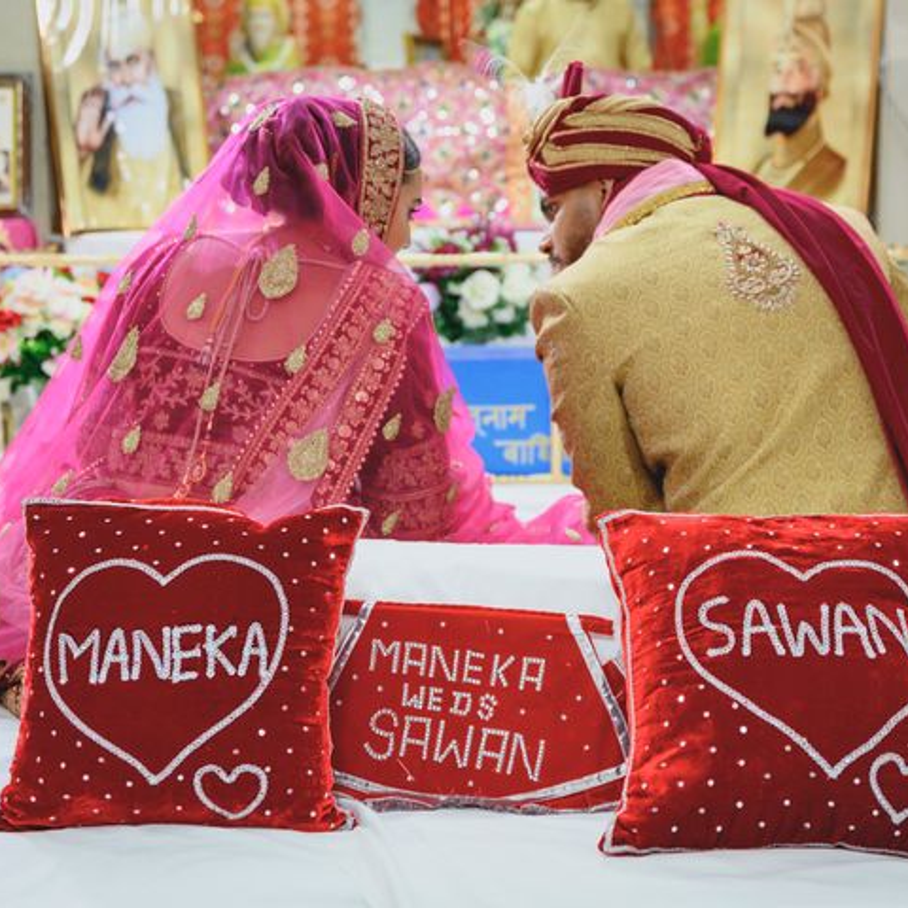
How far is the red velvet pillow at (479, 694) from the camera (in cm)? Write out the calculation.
Opposite edges: (330, 705), (625, 705)
Actual size ≈ 36.6 cm
Size in pixels = 625 - 330 = 295 px
Focal length ≈ 1320 px
Distance = focal length · actual size / size in pixels = 1320 · 36.6 / 295 = 163.8 cm
